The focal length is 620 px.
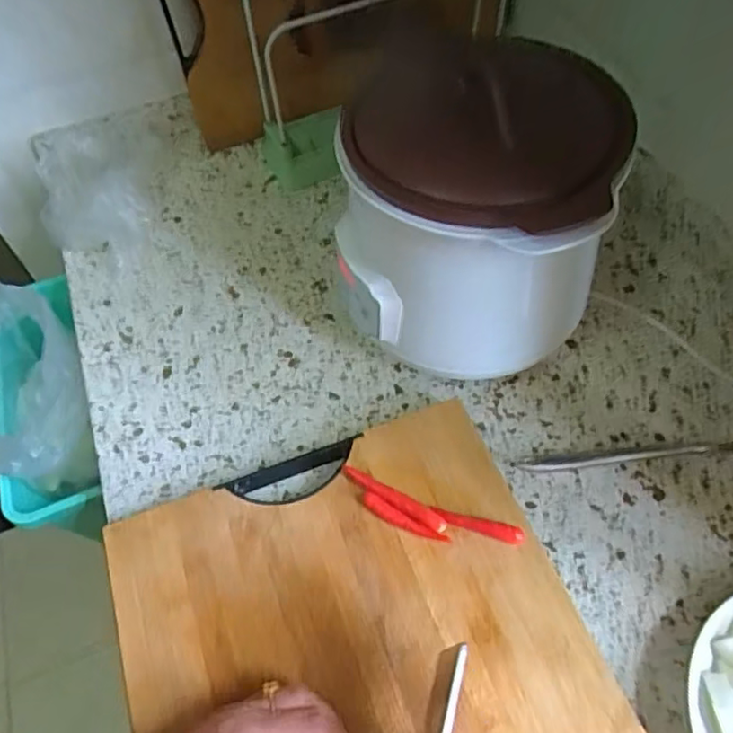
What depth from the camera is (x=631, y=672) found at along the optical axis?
415 mm

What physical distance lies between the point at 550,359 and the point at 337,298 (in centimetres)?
20.7

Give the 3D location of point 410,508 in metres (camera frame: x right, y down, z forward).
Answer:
(0.032, 0.103, 0.453)

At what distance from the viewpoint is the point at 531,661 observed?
400 mm

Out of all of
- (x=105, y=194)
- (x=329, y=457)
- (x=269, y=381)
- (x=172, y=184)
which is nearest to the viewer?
(x=329, y=457)

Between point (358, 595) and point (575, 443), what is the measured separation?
0.21 meters

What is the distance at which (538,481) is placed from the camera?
492mm

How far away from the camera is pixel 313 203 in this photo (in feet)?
2.24

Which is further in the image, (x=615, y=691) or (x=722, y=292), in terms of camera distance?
(x=722, y=292)

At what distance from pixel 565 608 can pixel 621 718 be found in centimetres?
6.7

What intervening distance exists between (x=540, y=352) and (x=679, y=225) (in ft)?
0.75

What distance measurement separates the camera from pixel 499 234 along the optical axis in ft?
1.25

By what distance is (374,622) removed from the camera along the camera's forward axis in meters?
0.42

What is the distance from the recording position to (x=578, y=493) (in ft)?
1.59

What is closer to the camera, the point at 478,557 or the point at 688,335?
the point at 478,557

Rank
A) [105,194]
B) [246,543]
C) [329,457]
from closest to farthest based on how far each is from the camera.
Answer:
1. [246,543]
2. [329,457]
3. [105,194]

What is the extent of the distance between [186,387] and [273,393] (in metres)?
0.08

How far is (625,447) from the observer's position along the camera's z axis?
502 millimetres

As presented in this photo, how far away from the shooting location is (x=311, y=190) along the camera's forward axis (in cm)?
69.4

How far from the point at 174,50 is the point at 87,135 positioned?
0.455ft

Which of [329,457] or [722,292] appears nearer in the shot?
[329,457]

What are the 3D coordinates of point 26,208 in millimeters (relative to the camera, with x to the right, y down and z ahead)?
(-434, -201, 797)

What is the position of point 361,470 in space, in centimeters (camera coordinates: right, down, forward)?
(-0.4, 8.0, 47.9)
